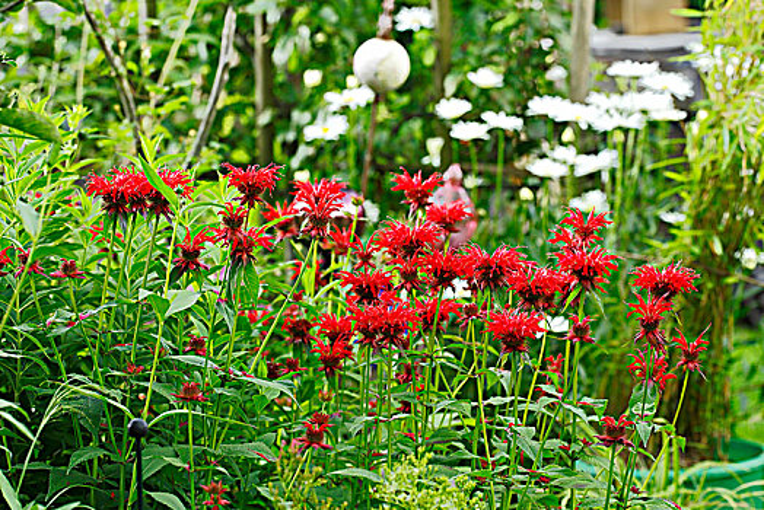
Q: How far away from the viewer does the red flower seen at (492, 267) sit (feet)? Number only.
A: 4.3
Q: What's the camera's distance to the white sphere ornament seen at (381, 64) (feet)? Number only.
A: 6.5
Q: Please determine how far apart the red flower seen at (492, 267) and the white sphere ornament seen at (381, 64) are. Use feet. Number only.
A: 2.5
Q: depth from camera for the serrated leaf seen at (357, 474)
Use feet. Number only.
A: 4.2
